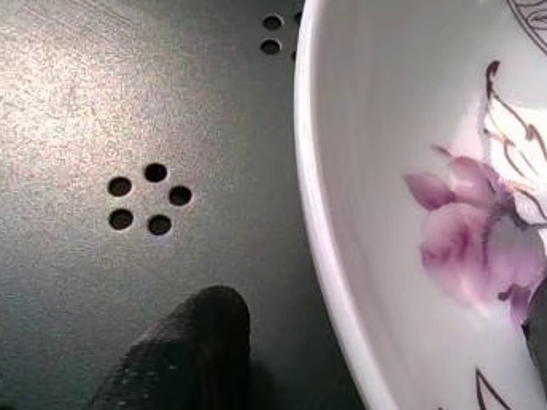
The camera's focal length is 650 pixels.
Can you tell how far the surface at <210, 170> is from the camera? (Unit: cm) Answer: around 13.3 centimetres
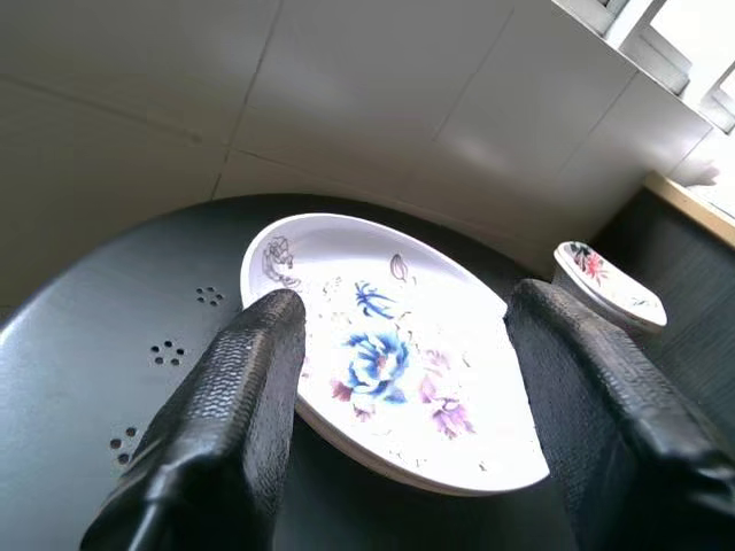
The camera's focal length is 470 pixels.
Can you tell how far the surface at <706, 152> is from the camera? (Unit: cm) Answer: around 67.3 centimetres
